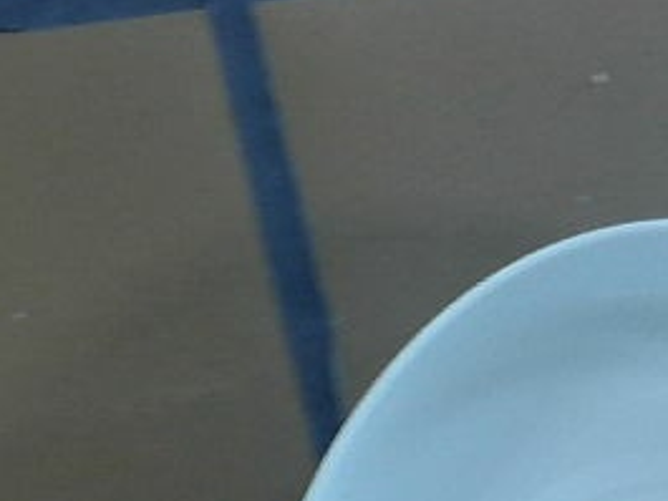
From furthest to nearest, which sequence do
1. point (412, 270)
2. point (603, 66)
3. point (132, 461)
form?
point (603, 66)
point (412, 270)
point (132, 461)

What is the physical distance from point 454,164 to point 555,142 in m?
0.023

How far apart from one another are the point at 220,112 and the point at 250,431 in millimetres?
62

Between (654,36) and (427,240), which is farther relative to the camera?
(654,36)

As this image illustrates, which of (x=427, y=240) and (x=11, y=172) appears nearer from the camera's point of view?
(x=11, y=172)

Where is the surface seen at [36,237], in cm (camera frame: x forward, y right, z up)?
(21.1, -5.5, 0.2)

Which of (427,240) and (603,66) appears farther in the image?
(603,66)

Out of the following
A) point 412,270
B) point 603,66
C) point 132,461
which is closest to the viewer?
point 132,461

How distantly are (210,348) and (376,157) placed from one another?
0.052 metres

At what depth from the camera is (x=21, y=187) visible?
213 mm

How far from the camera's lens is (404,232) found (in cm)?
23.5

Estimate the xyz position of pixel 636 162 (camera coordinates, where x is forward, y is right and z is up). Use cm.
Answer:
(25.5, 6.2, 1.8)

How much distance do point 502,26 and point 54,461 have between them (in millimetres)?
128

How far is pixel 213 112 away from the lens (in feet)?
0.749

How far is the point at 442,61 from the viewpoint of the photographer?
24.5 cm

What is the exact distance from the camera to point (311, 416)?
0.726ft

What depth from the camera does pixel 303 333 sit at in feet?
0.736

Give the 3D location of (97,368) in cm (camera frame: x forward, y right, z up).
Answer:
(20.9, -4.3, -2.2)

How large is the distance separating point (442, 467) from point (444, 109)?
75 mm

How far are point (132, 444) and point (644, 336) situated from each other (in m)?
0.096

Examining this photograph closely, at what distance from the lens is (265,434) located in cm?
21.7

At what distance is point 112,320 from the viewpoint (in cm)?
21.2

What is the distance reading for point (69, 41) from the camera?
22.3 centimetres
